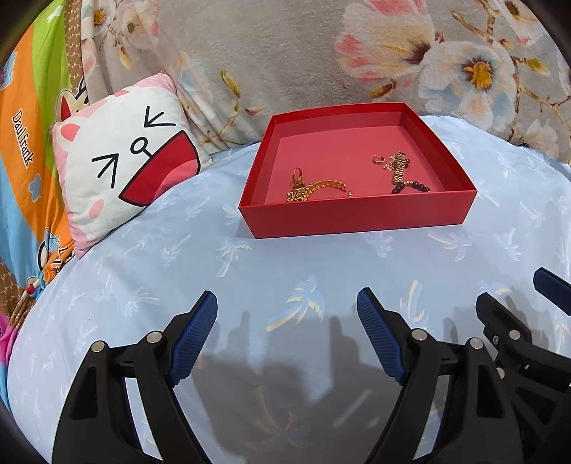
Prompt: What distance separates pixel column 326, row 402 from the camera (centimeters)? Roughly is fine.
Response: about 10 centimeters

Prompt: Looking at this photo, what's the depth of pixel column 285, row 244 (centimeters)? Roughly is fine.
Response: about 22 centimeters

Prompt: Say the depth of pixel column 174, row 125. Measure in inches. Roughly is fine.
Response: about 15 inches

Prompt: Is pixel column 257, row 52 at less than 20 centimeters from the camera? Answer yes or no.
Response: no

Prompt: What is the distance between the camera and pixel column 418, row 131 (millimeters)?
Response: about 270 millimeters

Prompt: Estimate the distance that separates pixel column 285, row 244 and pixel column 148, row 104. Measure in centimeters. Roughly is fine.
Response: about 43 centimeters

